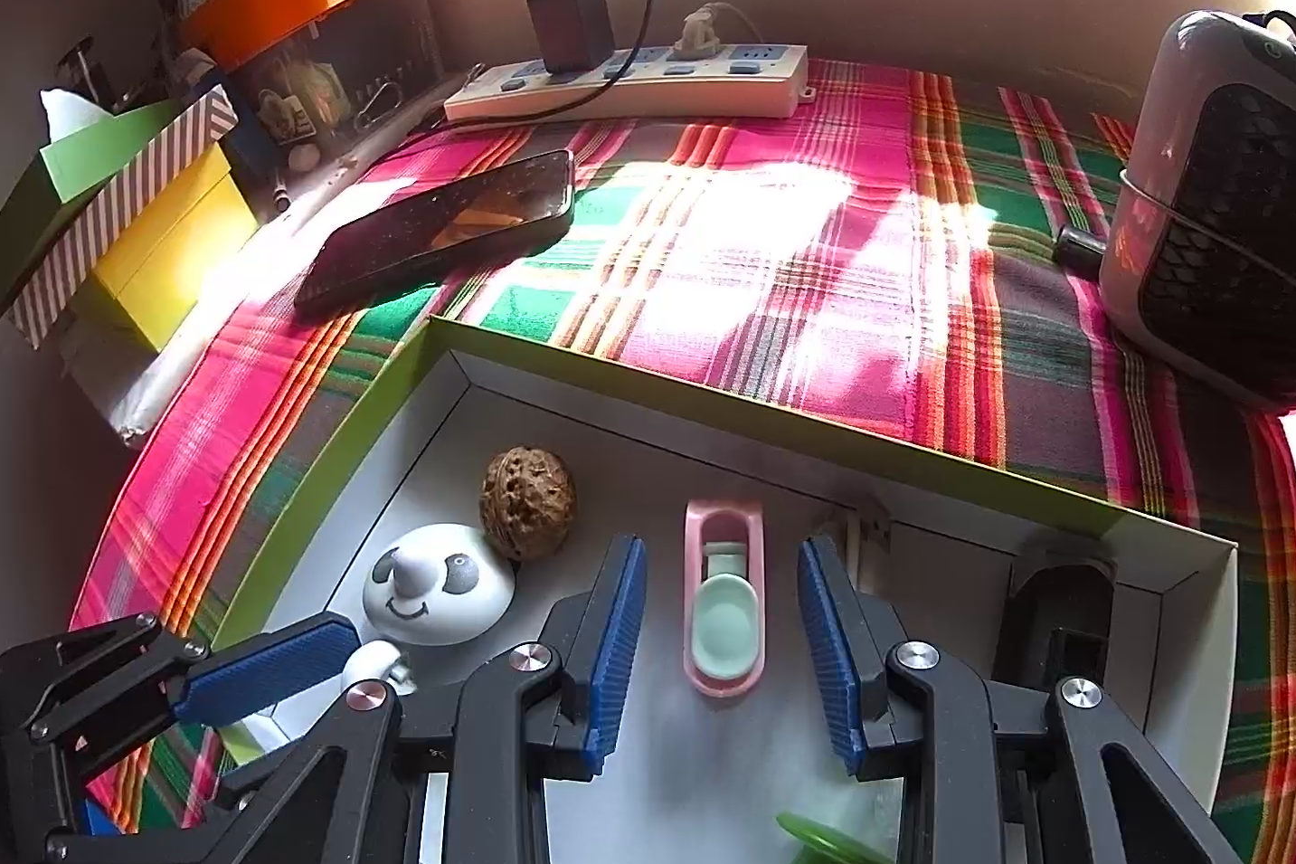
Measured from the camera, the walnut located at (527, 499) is 133mm away.
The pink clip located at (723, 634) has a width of 17mm.
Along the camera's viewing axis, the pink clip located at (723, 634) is 110mm out.
